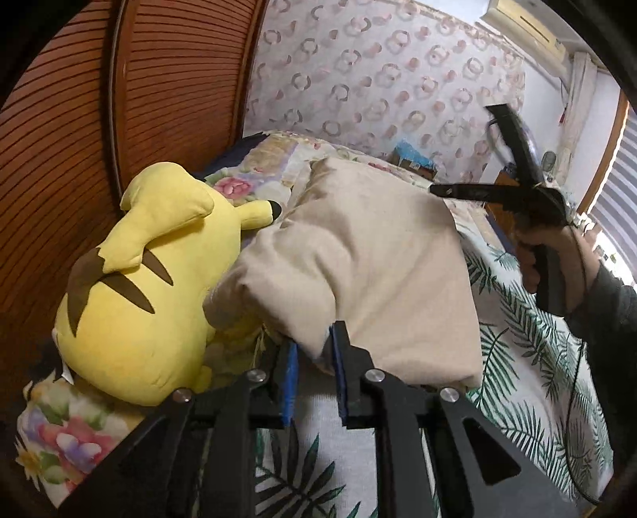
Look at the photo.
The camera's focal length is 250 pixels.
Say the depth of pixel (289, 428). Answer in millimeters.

approximately 94 mm

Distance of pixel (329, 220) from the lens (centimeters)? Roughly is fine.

approximately 16 cm

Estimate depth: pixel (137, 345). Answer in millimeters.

approximately 183 mm

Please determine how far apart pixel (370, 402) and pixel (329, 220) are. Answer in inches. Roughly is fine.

approximately 4 in

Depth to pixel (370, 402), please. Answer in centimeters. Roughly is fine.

approximately 7 cm

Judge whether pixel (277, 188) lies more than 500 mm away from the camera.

yes

